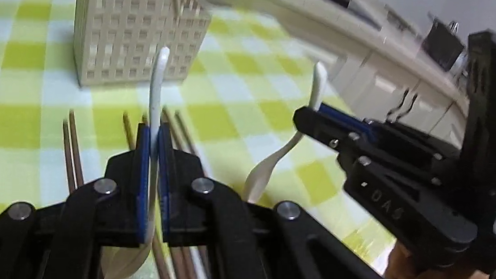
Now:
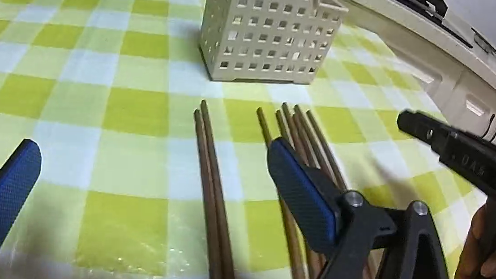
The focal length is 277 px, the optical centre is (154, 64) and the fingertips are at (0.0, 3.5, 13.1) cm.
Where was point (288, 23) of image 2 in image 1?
[149, 32]
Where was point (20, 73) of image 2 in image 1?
out of view
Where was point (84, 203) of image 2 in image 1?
out of view
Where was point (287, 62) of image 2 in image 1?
[153, 67]
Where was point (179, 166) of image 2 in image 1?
[50, 176]
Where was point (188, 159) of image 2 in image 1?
[58, 169]
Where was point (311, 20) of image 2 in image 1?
[174, 27]
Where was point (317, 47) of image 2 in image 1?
[184, 50]
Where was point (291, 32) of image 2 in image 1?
[153, 40]
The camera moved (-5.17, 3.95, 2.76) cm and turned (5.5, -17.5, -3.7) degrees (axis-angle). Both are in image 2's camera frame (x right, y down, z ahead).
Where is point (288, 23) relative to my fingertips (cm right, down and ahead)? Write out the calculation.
Same point in image 1: (149, 32)
Lens distortion: too large to triangulate
Estimated depth ≈ 25.7 cm
Right of the camera ≈ 13.7 cm
Down from the camera ≈ -4.2 cm
From the fingertips = (right, down, depth) − fingertips = (13.7, -4.2, 25.7) − (0.0, 3.5, 13.1) = (13.7, -7.7, 12.6) cm
Between the fingers? no
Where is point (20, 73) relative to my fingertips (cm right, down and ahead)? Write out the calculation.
Same point in image 1: out of view, so can't triangulate
Estimated depth ≈ 27.2 cm
Right of the camera ≈ -14.3 cm
Down from the camera ≈ 1.0 cm
From the fingertips = (right, down, depth) − fingertips = (-14.3, 1.0, 27.2) − (0.0, 3.5, 13.1) = (-14.3, -2.5, 14.1) cm
Between the fingers? no
